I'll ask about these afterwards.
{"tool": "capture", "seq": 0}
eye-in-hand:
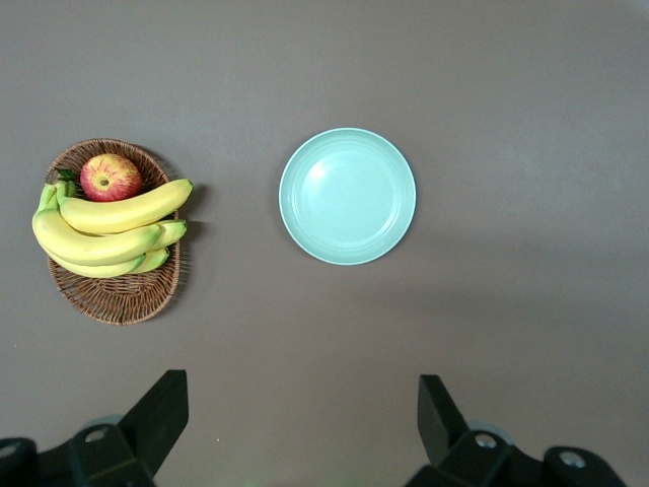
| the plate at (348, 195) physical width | 7.8 inches |
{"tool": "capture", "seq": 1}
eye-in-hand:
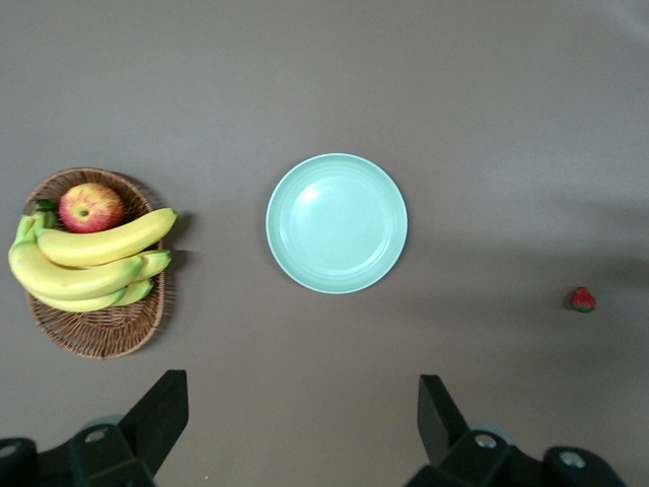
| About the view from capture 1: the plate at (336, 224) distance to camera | 22.6 inches |
